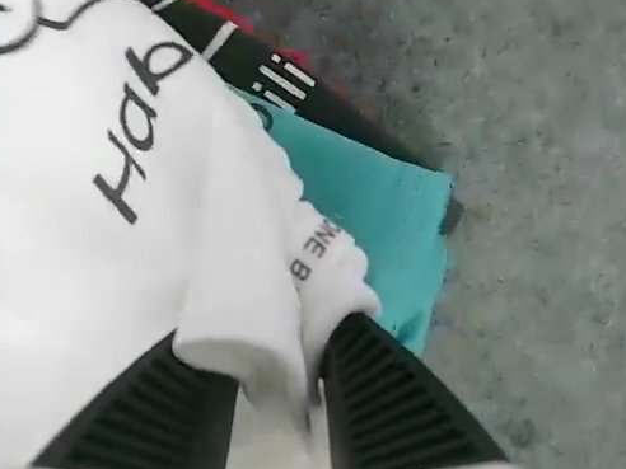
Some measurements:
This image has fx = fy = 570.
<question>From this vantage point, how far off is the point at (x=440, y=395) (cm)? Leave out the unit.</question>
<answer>9.6</answer>
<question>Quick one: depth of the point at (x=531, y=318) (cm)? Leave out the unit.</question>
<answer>26.6</answer>
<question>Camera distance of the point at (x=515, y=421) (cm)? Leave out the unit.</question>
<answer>26.3</answer>
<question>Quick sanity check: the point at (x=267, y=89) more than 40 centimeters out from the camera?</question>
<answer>no</answer>
